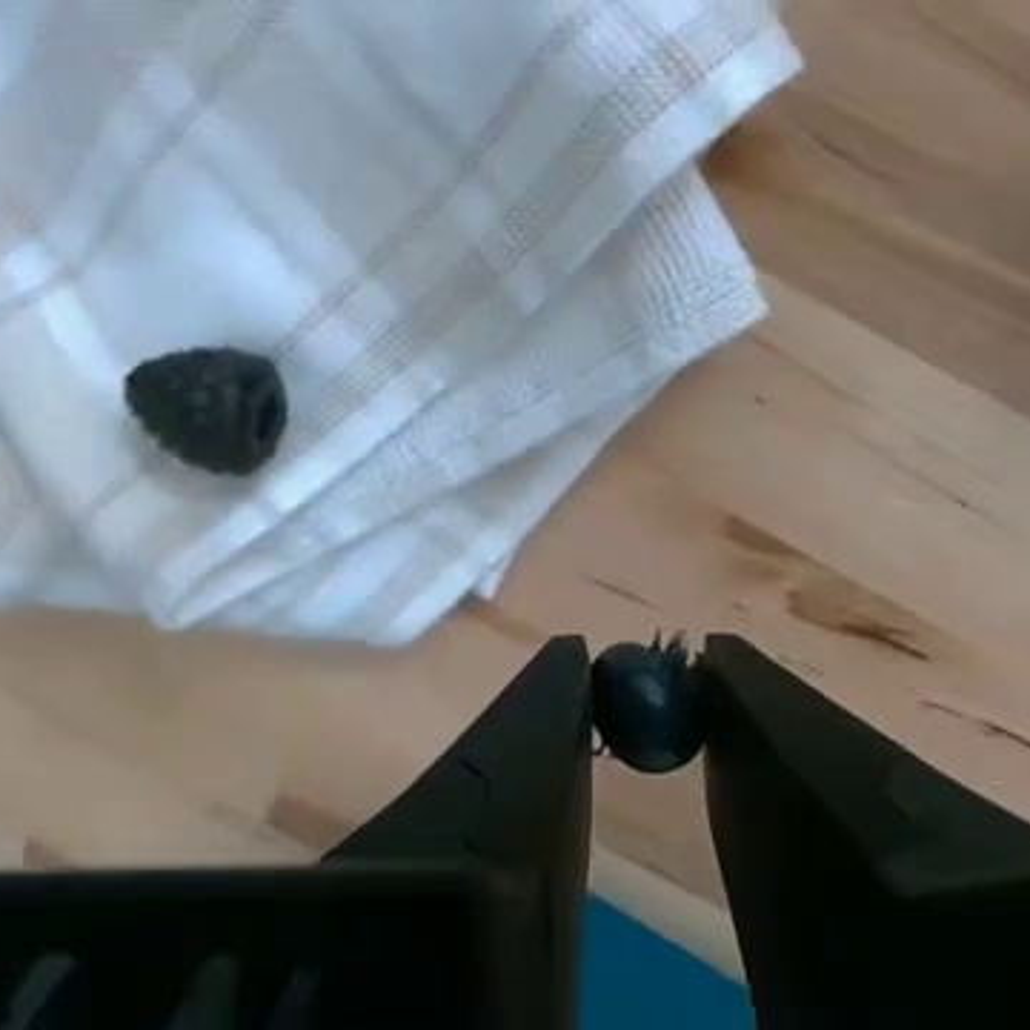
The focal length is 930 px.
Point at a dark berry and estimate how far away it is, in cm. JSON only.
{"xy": [207, 407], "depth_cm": 15.6}
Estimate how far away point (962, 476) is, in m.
0.178
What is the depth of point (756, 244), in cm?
17.0
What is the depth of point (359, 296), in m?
0.166
